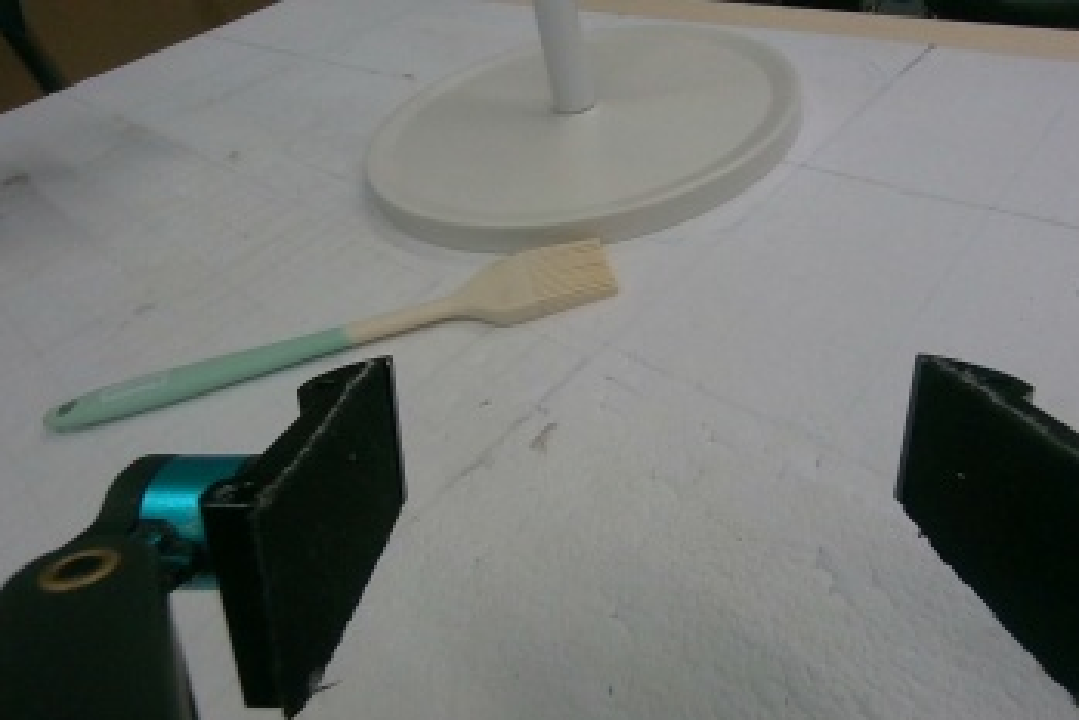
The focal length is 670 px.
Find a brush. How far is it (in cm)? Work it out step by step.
Pixel: (344, 338)
Opposite edges: (48, 423), (610, 262)
Span in the image = √((610 - 48)² + (423 - 262)²) = 585 px
True span ≈ 20.3 cm
Distance from the camera = focal length × true span / span in the image = 670 × 20.3 / 585 = 23.2 cm
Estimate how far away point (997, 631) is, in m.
0.133
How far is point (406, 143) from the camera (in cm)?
32.5
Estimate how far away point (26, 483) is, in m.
0.216
